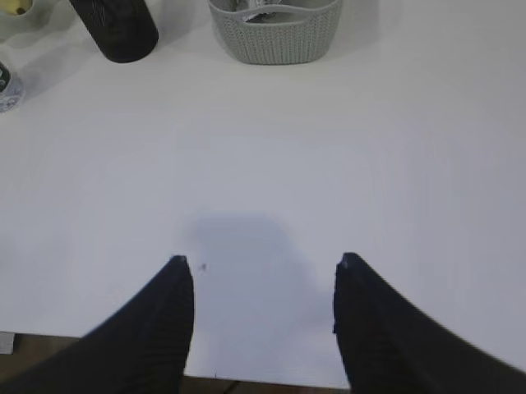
Query: Say how the jaws should travel, in their own frame, to arrive at the pen holder at pixel column 116, row 28.
[A] 16 cm right, 4 cm down, 42 cm forward
[B] 16 cm left, 4 cm up, 42 cm forward
[C] 16 cm right, 4 cm up, 42 cm forward
[D] 16 cm left, 4 cm down, 42 cm forward
Result: [B] 16 cm left, 4 cm up, 42 cm forward
